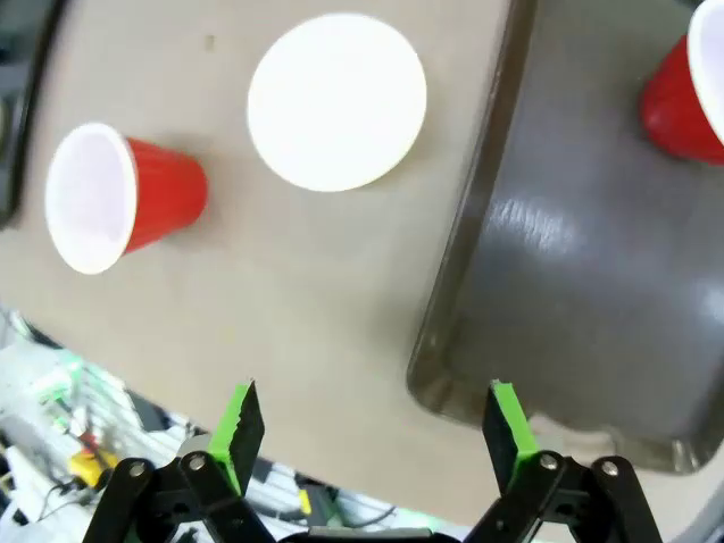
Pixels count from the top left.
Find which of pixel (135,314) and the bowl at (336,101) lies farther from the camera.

Pixel (135,314)

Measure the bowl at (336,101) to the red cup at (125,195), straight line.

About 141 mm

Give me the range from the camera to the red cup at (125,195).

About 221 mm

